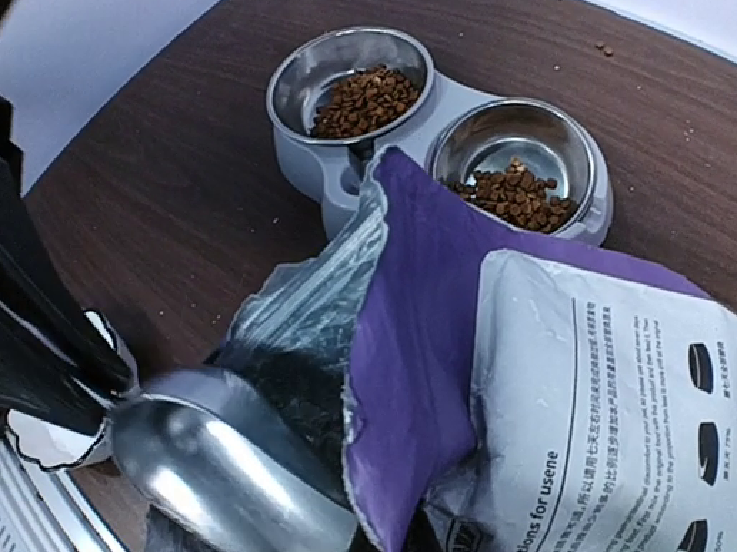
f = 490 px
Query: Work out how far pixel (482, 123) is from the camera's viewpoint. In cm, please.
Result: Approximately 35.1 cm.
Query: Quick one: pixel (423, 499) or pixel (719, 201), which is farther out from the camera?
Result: Pixel (719, 201) sits farther back.
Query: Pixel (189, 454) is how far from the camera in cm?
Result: 13.0 cm from the camera.
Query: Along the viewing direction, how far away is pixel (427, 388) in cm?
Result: About 9.5 cm.
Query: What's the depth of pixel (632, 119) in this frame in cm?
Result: Around 37.6 cm.
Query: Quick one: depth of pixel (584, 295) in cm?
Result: About 13.2 cm from the camera.
